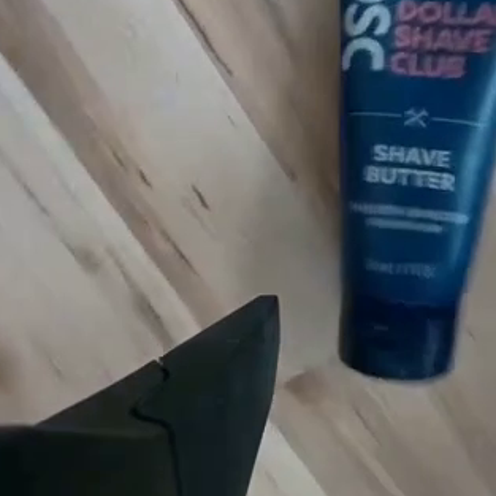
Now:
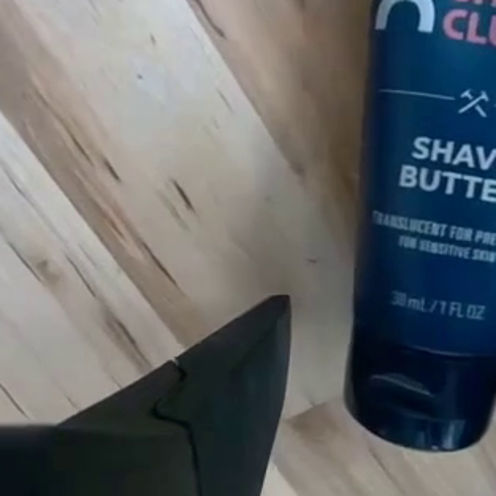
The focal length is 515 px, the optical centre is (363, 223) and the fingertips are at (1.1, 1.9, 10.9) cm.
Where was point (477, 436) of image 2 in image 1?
[443, 367]
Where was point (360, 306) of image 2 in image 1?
[346, 274]
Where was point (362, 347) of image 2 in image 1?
[352, 305]
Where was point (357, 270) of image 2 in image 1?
[341, 247]
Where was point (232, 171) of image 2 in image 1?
[239, 178]
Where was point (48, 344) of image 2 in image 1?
[89, 322]
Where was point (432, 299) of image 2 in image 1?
[397, 263]
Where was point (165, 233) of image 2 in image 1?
[186, 228]
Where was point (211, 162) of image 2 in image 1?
[223, 171]
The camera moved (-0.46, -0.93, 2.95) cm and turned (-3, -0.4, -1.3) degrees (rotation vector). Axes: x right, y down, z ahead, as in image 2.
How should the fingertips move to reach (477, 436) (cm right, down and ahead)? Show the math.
In image 1: (443, 367)
Lens distortion: small
Without the rotation = (443, 367) rotated by (3, 0.4, 1.3) degrees = (443, 340)
Shift in y = 340 - 436 = -96 px
Pixels from centre = 340 - 223 = 117 px
Depth = (focal length × move down - pixels from centre × move ahead) / shift = (515 × (-0.93) - 117 × 2.95) / (-96) = (-478.95 - 345.15) / (-96) = -824.1 / (-96) = 8.6 cm
Right of the camera = (x - centre x) × depth / focal length = (477 - 363) × 8.6 / 515 = 1.9 cm
Down from the camera = (y - centre y) × depth / focal length = (436 - 223) × 8.6 / 515 = 3.6 cm
From the fingertips = (right, down, depth) - fingertips = (1.9, 3.6, 8.6) - (1.1, 1.9, 10.9) = (0.8, 1.7, -2.3) cm
Between the fingers? maybe
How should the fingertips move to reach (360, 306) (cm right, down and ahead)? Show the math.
In image 1: (346, 274)
Lens distortion: small
Without the rotation = (346, 274) rotated by (3, 0.4, 1.3) degrees = (349, 247)
Shift in y = 247 - 306 = -59 px
Pixels from centre = 247 - 223 = 24 px
Depth = (focal length × move down - pixels from centre × move ahead) / shift = (515 × (-0.93) - 24 × 2.95) / (-59) = (-478.95 - 70.8) / (-59) = -549.75 / (-59) = 9.3 cm
Right of the camera = (x - centre x) × depth / focal length = (360 - 363) × 9.3 / 515 = -0.1 cm
Down from the camera = (y - centre y) × depth / focal length = (306 - 223) × 9.3 / 515 = 1.5 cm
From the fingertips = (right, down, depth) - fingertips = (-0.1, 1.5, 9.3) - (1.1, 1.9, 10.9) = (-1.2, -0.4, -1.6) cm
Between the fingers? yes
